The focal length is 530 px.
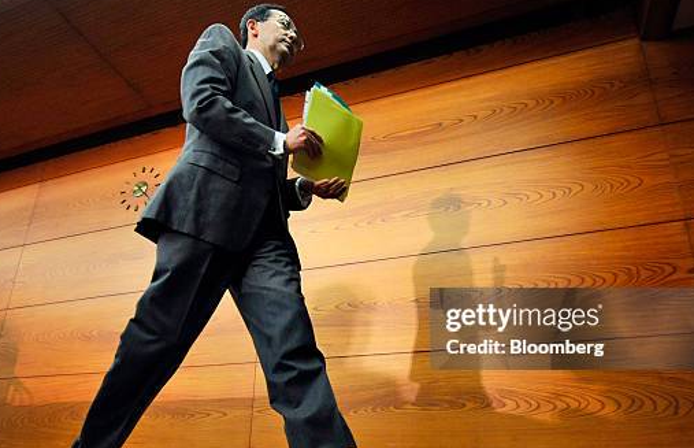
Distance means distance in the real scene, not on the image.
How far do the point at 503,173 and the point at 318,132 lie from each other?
3.37 feet

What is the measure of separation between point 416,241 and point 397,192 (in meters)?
0.23

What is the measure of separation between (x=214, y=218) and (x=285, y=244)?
0.16 meters

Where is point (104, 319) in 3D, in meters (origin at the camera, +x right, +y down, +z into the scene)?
(-1.03, 0.41, 2.26)

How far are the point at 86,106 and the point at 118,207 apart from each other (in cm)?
54

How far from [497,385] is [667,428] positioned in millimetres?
458

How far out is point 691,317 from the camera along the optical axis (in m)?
1.51

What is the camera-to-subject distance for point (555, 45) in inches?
80.9

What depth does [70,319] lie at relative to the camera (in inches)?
91.9

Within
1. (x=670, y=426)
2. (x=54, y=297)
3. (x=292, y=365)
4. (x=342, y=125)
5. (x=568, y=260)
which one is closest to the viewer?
(x=292, y=365)

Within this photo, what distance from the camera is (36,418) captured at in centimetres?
220

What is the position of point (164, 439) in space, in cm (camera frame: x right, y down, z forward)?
(-67, 80, 195)

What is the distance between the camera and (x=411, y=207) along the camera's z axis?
198 cm

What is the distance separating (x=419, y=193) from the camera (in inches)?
78.4

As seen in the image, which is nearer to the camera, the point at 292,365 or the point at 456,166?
the point at 292,365

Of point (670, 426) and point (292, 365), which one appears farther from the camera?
point (670, 426)

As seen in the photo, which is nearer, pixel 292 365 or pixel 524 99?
pixel 292 365

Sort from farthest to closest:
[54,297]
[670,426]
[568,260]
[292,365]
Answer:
[54,297]
[568,260]
[670,426]
[292,365]

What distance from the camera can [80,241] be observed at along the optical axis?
254 centimetres

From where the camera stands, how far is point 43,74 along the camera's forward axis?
244 cm

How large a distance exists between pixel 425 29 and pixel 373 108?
376mm

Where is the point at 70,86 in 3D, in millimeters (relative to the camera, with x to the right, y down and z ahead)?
(-1294, -640, 2519)

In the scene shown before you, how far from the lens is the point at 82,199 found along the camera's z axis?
267 cm
